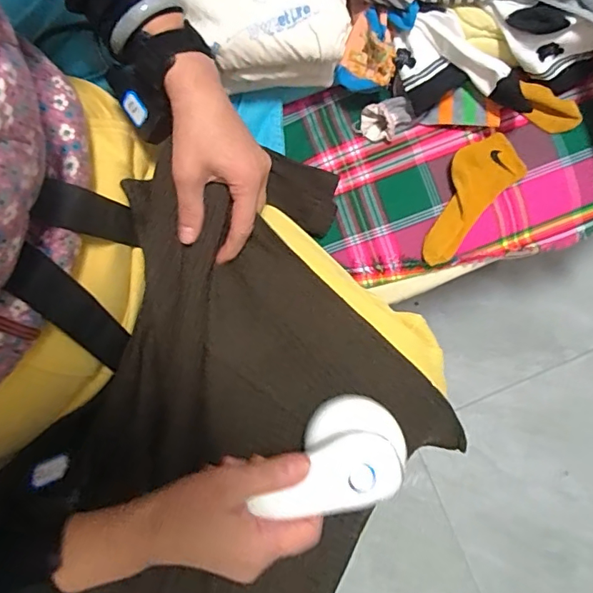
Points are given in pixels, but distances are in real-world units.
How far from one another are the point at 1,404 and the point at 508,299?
942 millimetres

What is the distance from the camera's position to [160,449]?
1.300 feet

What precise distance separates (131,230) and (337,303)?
185 mm

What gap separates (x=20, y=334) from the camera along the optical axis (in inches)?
12.51

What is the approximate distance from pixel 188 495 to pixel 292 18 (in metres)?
0.398

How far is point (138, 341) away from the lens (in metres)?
0.409

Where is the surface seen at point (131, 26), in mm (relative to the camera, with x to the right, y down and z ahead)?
(-124, -201, 340)

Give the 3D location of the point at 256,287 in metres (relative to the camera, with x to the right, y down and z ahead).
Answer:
(-0.033, -0.010, 0.415)

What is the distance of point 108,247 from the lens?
0.381 m

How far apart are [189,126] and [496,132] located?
0.356 metres

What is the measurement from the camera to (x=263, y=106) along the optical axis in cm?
52.5

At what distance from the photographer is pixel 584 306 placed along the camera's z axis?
1.053 metres

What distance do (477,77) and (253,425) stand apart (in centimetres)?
40.1

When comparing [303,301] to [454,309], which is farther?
[454,309]

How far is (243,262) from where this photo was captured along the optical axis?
16.26 inches

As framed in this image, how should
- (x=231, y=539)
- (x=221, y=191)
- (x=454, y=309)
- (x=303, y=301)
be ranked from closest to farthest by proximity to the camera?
1. (x=231, y=539)
2. (x=221, y=191)
3. (x=303, y=301)
4. (x=454, y=309)

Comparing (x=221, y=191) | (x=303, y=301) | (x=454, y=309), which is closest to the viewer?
(x=221, y=191)

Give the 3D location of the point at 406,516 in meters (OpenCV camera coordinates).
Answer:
(0.210, 0.410, 1.034)

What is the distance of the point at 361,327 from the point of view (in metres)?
0.437

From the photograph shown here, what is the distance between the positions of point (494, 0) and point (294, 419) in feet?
1.483

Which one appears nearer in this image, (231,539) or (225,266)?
(231,539)

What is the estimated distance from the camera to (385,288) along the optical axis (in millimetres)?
553

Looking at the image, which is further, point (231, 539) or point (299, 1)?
point (299, 1)
